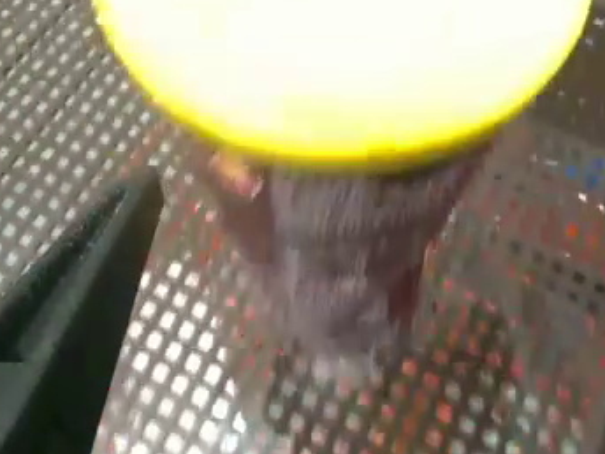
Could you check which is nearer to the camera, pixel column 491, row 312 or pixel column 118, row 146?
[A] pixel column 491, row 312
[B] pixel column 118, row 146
[A] pixel column 491, row 312
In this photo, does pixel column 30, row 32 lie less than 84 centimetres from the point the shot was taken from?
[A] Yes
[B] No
[A] Yes
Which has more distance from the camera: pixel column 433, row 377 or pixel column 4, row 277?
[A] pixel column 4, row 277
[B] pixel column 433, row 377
[A] pixel column 4, row 277
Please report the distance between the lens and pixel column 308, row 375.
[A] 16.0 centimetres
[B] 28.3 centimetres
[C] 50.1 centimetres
[B] 28.3 centimetres
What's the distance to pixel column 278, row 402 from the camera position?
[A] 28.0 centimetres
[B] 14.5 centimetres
[A] 28.0 centimetres
